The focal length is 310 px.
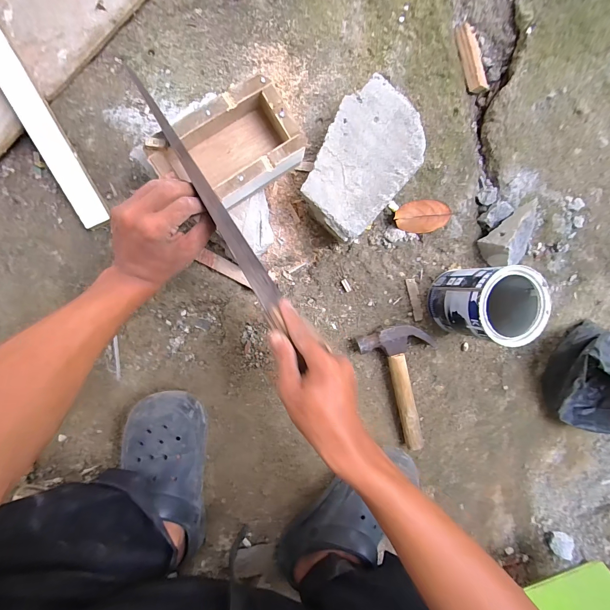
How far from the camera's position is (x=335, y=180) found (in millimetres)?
425

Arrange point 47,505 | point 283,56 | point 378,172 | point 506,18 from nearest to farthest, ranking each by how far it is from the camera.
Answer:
1. point 47,505
2. point 378,172
3. point 283,56
4. point 506,18

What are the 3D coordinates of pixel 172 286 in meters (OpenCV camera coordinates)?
(-0.206, -0.028, 0.476)

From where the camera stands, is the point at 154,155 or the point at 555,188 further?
the point at 555,188

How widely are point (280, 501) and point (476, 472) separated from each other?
1.202ft

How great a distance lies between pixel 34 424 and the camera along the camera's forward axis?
0.21 metres

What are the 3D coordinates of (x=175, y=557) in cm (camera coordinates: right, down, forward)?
(-16.2, 31.4, 38.3)

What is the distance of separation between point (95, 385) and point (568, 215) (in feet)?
2.81

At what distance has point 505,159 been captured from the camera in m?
0.54

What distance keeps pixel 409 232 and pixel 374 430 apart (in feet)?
1.15

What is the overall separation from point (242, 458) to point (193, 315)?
9.91 inches

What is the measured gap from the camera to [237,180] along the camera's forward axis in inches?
14.13

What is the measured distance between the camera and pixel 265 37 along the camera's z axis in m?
0.47

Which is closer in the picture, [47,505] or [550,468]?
[47,505]

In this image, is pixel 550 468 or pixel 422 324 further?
pixel 550 468

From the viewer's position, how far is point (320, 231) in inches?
19.84

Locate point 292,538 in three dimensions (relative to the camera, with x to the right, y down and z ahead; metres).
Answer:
(-0.020, 0.371, 0.488)

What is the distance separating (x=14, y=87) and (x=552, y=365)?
95.0 cm

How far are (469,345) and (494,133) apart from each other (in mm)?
375

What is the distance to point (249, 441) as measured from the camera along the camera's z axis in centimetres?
51.4

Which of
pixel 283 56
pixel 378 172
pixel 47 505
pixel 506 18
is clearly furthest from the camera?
pixel 506 18

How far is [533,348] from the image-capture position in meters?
0.57

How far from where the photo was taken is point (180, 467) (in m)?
0.43
